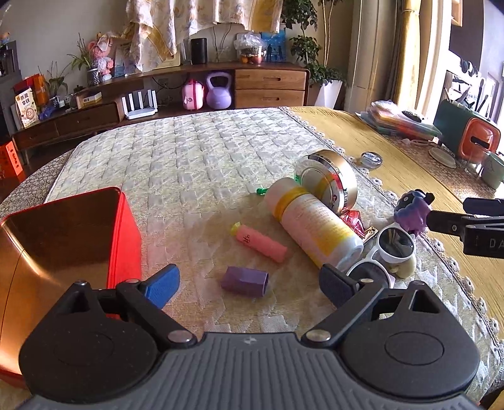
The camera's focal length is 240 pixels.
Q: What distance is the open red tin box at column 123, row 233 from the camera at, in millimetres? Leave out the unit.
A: 175
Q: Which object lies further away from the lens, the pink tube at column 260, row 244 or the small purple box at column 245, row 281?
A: pink tube
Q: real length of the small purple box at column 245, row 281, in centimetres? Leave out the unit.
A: 3.9
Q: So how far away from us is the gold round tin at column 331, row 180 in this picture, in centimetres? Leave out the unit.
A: 22.0
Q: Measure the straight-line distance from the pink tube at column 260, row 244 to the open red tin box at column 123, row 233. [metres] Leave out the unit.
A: 0.124
